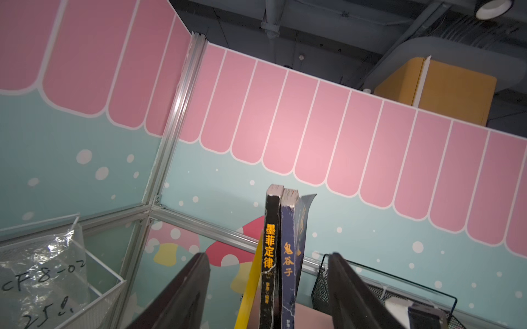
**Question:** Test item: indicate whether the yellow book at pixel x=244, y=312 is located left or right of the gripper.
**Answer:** left

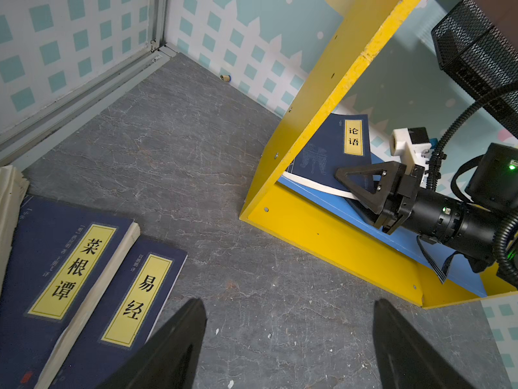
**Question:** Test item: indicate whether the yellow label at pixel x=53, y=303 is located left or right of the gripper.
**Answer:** left

